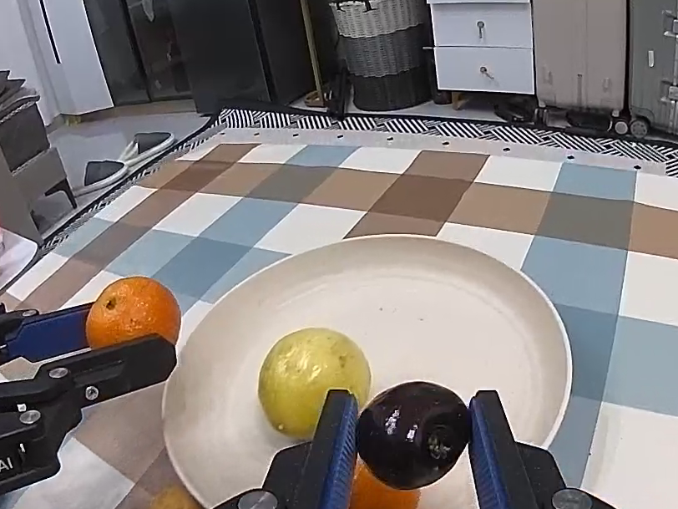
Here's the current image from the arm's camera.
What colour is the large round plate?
The plate is cream.
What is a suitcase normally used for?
It is used for carrying clothes and belongings when travelling.
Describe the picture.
Two robot grippers hold round fruits near a plate with more fruit on a table with a checked cloth, with a woven basket, drawers and suitcases in the background.
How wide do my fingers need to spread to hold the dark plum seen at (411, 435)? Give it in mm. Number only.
29
